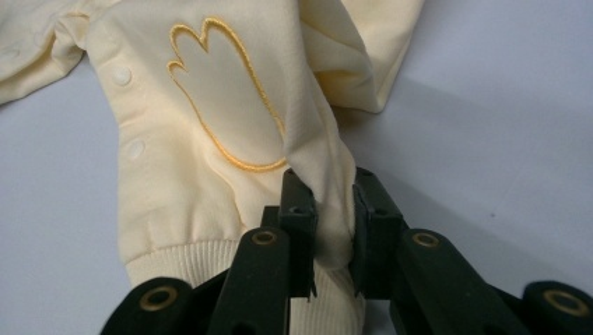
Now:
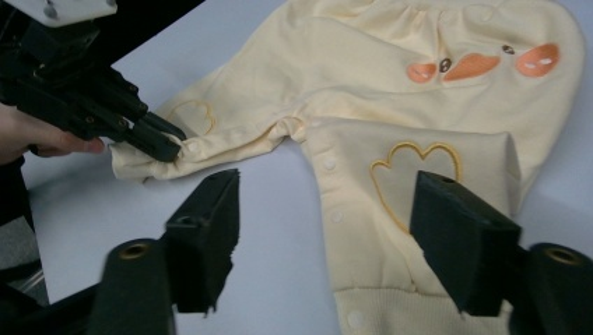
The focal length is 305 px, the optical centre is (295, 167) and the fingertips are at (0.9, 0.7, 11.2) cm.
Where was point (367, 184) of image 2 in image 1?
[180, 99]
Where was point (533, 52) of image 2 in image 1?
out of view
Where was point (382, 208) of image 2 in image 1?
[201, 129]
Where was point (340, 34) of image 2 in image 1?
out of view
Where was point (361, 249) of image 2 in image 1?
[166, 192]
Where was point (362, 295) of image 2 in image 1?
[164, 258]
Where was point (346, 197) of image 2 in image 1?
[153, 122]
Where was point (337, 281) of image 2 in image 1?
[128, 247]
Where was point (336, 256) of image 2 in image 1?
[129, 208]
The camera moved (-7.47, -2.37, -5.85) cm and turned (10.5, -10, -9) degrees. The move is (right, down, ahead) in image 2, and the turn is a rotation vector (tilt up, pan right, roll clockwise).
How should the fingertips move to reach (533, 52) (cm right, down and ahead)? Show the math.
Same point in image 1: out of view, so can't triangulate
Depth ≈ 21.1 cm
Right of the camera ≈ 16.6 cm
Down from the camera ≈ -8.1 cm
Offset = (right, down, depth) - fingertips = (16.6, -8.1, 21.1) - (0.9, 0.7, 11.2) = (15.7, -8.8, 9.9) cm
Between the fingers? no
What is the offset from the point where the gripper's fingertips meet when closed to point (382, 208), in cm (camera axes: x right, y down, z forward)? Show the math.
Same point in image 1: (201, 129)
Lens distortion: small
With the camera's turn undone = (201, 129) rotated by (-10.5, 10, 9) degrees = (260, 176)
Shift in x = 260 - 382 = -122 px
Pixels from centre = 260 - 295 = -35 px
Depth = (focal length · move right - pixels from centre · move ahead) / shift = (305 · (-7.47) - (-35) · (-5.85)) / (-122) = (-2278.35 - 204.75) / (-122) = -2483.1 / (-122) = 20.4 cm
Right of the camera = (x - centre x) · depth / focal length = (382 - 295) · 20.4 / 305 = 5.8 cm
Down from the camera = (y - centre y) · depth / focal length = (208 - 167) · 20.4 / 305 = 2.7 cm
Offset = (right, down, depth) - fingertips = (5.8, 2.7, 20.4) - (0.9, 0.7, 11.2) = (4.9, 2.0, 9.2) cm
Between the fingers? no
